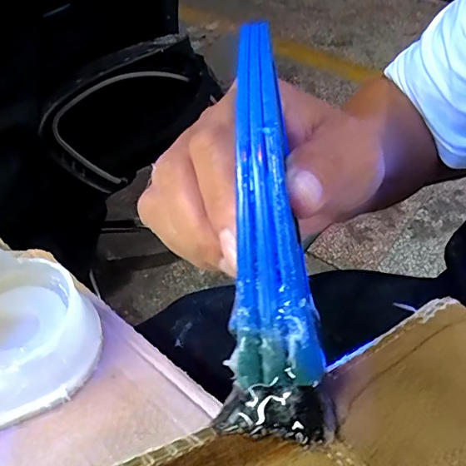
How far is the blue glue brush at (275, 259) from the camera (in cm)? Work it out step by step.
Opposite edges: (267, 22), (239, 434)
Actual size parallel to the image plane: about 12.7 cm
Apparent size = sqrt((267 - 239)^2 + (434 - 22)^2) = 413 px
Focal length: about 460 px
Distance = focal length * actual size / apparent size = 460 * 12.7 / 413 = 14.1 cm
